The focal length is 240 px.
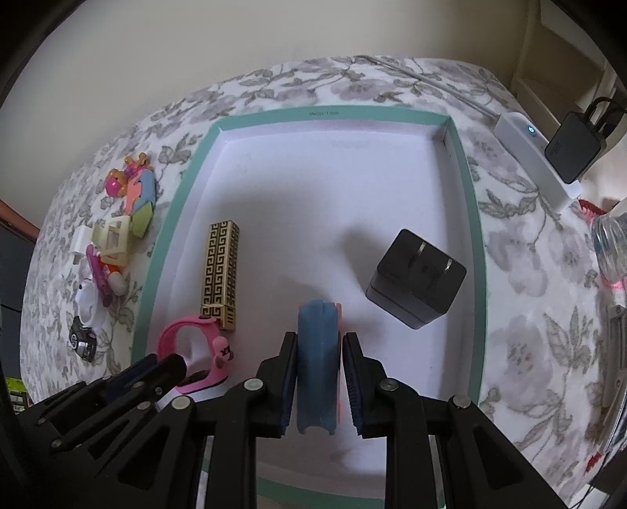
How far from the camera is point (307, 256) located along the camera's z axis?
0.167 meters

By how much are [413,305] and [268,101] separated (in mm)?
291

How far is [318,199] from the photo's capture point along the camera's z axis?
17.9cm

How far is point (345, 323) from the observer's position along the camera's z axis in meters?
0.149

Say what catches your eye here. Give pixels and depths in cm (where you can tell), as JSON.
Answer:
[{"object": "black plug adapter", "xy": [415, 278], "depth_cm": 9.9}, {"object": "wristband", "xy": [183, 333]}, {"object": "white power strip", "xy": [537, 156]}]

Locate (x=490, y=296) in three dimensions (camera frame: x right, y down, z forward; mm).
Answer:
(121, 14, 138)

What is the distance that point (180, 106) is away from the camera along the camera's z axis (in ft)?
0.982

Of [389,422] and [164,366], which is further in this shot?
[164,366]

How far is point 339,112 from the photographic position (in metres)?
0.181

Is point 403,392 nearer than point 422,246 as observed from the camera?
Yes

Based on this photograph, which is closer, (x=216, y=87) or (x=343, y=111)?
(x=343, y=111)

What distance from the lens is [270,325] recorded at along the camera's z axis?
0.515 ft

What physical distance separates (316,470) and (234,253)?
0.165 meters

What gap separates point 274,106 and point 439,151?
7.68 inches

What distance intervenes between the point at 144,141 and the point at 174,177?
18.9cm

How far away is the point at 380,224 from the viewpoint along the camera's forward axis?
0.165 metres

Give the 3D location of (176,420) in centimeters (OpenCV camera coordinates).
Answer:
(-4.4, 4.5, 5.6)

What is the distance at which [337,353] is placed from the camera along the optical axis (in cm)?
11.3
